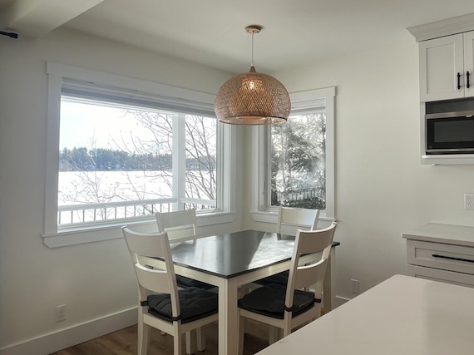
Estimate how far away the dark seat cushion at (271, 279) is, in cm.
284.4
